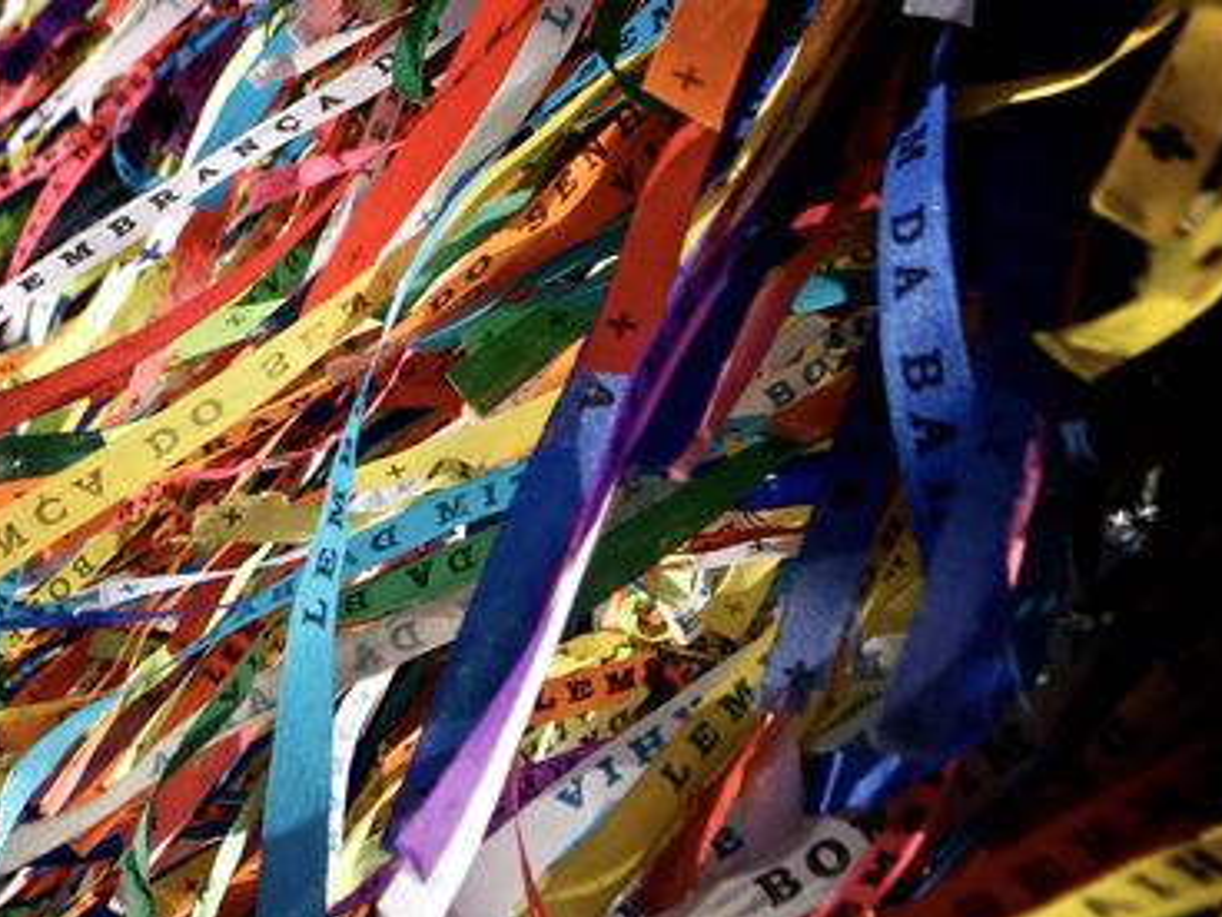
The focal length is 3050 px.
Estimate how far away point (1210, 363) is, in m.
0.552
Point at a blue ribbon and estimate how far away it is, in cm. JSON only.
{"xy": [994, 453], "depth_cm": 53.3}
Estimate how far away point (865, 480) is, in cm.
58.2
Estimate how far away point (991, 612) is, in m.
0.519
